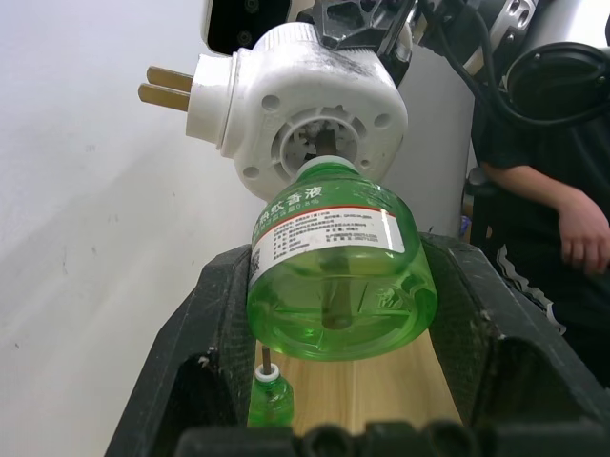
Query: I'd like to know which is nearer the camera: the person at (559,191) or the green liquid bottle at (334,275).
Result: the green liquid bottle
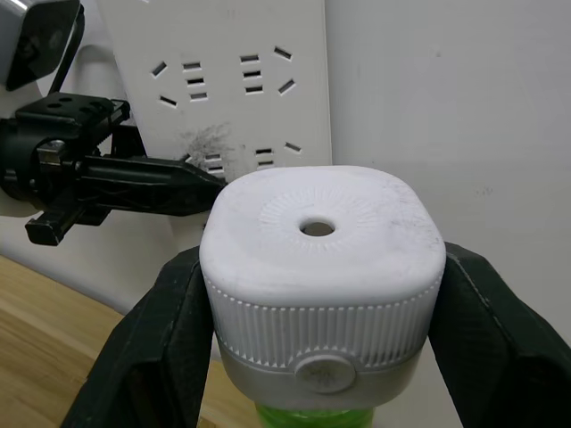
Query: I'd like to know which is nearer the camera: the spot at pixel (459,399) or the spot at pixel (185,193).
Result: the spot at pixel (459,399)
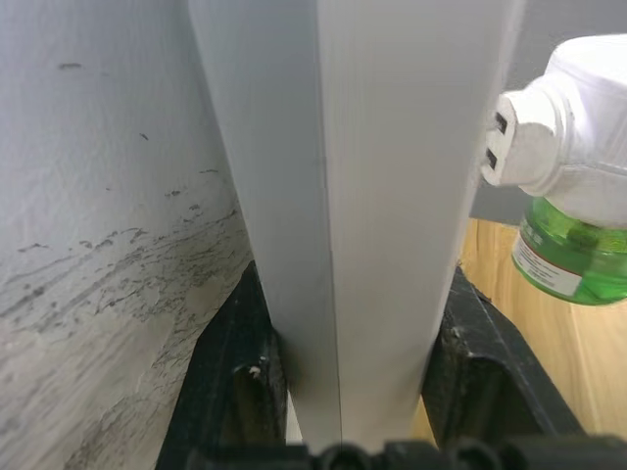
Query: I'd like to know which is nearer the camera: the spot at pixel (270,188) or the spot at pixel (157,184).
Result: the spot at pixel (270,188)
